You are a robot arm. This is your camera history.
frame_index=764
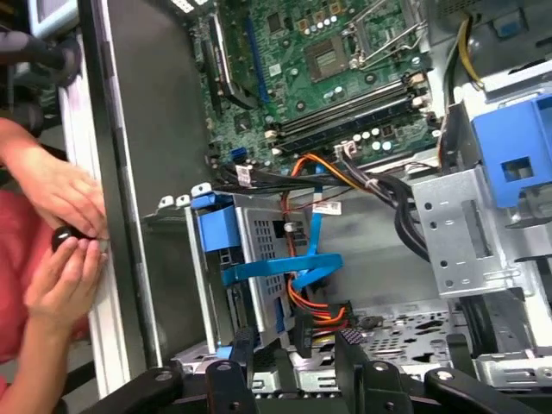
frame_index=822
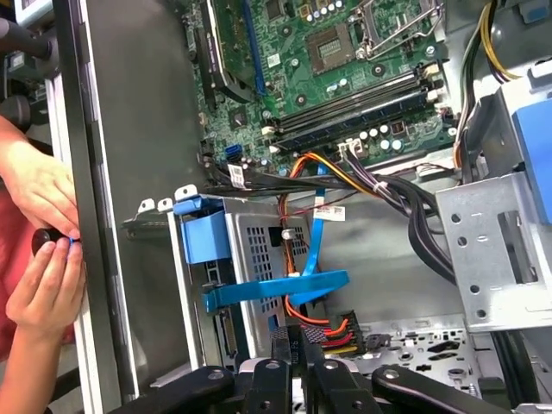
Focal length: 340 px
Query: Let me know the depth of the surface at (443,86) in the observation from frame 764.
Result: roughly 311 mm
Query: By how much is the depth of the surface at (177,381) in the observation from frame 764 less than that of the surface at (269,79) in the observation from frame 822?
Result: 251 mm
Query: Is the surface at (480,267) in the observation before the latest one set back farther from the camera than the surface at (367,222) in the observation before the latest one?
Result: no
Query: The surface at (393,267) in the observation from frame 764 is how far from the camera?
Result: roughly 341 mm
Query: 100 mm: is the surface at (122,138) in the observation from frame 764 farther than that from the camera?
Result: yes
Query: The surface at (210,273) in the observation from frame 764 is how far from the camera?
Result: roughly 248 mm
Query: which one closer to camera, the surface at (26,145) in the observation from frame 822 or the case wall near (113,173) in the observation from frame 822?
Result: the case wall near (113,173) in the observation from frame 822
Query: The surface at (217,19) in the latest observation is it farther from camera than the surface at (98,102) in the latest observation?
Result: yes
